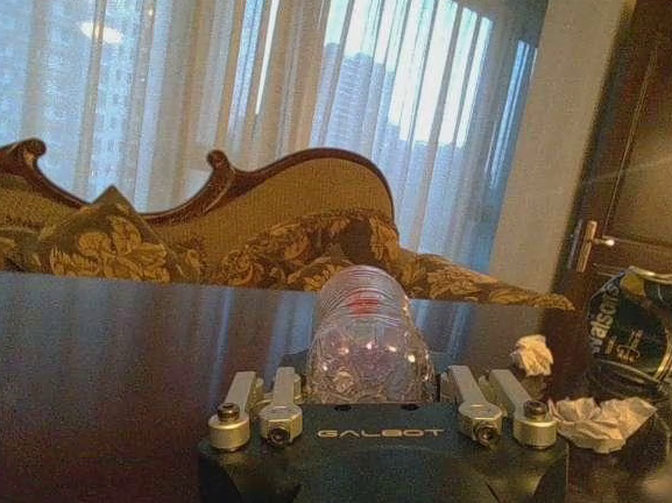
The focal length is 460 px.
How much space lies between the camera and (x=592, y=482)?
0.226 m

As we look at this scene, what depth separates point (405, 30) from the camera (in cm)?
261.6

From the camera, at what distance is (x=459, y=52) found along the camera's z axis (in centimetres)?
280.6

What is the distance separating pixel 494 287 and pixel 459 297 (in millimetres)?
113

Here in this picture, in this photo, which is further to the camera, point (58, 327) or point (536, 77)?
point (536, 77)

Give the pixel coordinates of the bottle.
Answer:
(366,351)

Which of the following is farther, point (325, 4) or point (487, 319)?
point (325, 4)

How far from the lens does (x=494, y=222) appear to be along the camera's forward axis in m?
3.210

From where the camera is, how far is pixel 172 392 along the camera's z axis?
0.248m

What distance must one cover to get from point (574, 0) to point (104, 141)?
7.672ft

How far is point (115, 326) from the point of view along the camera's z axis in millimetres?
326

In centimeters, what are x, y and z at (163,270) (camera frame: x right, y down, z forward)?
(-48.3, 5.4, 128.8)

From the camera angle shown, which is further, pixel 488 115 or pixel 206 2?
pixel 488 115

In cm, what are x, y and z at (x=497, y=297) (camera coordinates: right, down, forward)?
(48.3, 13.8, 135.8)

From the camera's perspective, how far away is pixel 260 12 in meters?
2.224

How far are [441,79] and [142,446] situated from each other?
291.8cm

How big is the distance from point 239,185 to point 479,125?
189.8 cm

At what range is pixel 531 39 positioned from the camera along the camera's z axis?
3.040m
